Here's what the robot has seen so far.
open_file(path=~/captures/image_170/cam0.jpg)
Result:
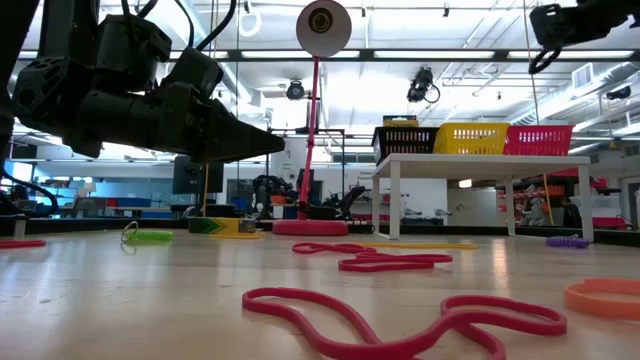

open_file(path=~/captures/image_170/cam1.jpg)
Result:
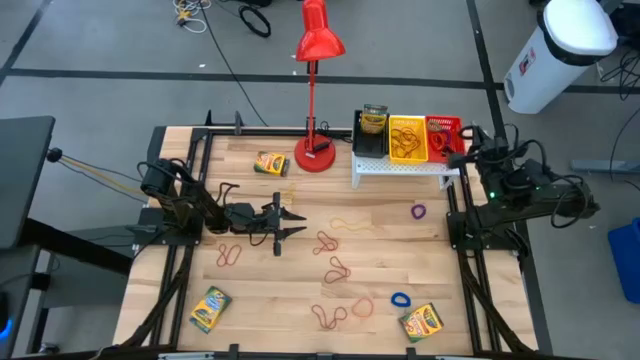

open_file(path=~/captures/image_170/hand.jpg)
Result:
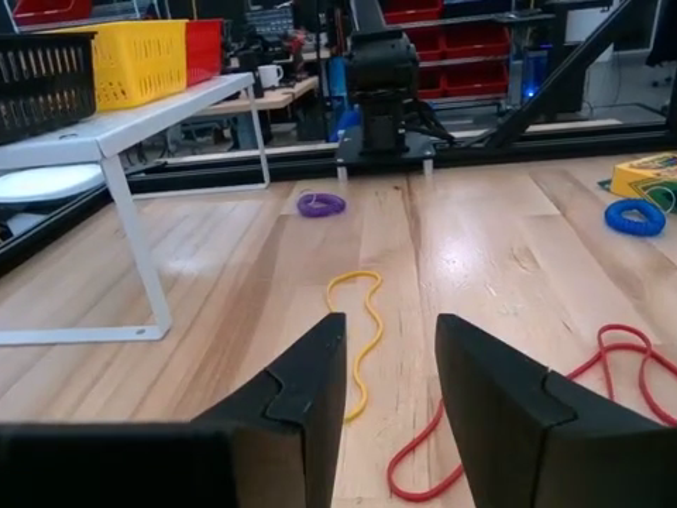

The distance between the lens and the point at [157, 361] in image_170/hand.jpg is 29.3 centimeters.
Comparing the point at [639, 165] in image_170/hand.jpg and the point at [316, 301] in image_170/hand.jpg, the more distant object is the point at [639, 165] in image_170/hand.jpg.
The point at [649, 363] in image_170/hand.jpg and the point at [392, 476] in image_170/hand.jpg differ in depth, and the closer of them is the point at [392, 476] in image_170/hand.jpg.
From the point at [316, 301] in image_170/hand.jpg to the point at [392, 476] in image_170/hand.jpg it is 15.4 centimeters.
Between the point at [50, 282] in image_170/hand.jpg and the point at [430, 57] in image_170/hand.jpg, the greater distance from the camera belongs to the point at [430, 57] in image_170/hand.jpg.
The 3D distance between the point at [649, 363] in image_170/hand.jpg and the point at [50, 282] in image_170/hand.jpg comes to 46.1 centimeters.
